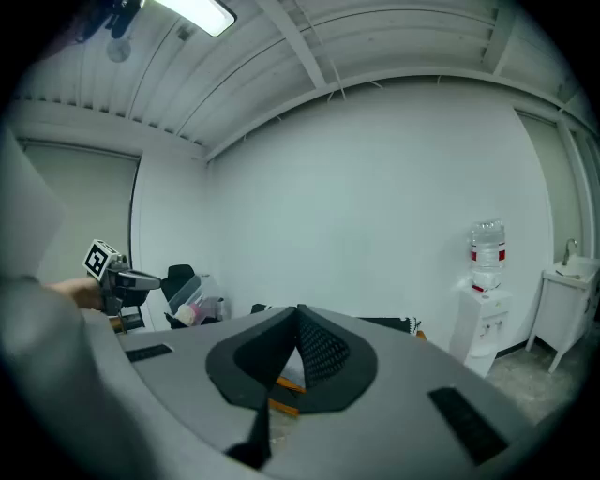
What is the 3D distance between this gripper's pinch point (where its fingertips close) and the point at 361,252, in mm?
1041

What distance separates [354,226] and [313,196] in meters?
0.44

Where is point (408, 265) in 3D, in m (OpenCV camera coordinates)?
(0.783, 0.196, 0.873)

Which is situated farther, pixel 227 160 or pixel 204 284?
pixel 227 160

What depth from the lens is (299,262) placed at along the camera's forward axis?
1273mm

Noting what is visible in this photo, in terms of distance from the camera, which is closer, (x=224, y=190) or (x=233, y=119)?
(x=233, y=119)

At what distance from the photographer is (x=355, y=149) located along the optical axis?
1.03 metres

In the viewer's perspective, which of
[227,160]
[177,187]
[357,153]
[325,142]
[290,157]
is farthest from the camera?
[227,160]

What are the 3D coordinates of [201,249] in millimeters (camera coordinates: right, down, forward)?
(-1377, 153, 1719)

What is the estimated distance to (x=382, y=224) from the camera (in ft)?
3.15

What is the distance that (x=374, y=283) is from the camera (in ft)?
3.22

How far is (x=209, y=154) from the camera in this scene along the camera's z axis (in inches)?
67.26

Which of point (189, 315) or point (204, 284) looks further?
point (204, 284)

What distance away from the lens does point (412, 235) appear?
86.0cm

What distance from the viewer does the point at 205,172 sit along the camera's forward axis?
1850mm

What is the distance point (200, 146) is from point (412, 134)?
104.62 inches

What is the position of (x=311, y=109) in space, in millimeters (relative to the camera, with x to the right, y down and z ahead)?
(120, -1394, 1200)

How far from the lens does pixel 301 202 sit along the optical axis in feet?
4.14

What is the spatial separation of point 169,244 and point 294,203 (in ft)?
5.25

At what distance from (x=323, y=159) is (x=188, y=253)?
194.3cm

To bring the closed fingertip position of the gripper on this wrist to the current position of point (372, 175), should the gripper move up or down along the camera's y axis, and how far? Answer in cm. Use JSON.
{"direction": "up", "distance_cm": 54.7}

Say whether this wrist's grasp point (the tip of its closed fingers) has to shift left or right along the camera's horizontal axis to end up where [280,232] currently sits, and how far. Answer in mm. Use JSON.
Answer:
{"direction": "left", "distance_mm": 186}

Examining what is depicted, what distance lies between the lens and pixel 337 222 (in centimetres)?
111.5

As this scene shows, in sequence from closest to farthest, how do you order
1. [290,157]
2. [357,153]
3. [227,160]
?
[357,153]
[290,157]
[227,160]

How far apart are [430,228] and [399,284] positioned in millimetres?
469

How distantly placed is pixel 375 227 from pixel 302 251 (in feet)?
2.11

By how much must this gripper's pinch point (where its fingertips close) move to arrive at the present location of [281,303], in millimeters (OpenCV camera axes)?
(-186, 609, 1260)
